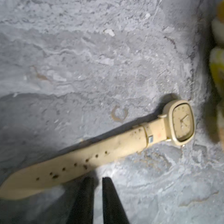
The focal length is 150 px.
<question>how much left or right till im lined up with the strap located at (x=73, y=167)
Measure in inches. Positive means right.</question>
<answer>-0.6</answer>
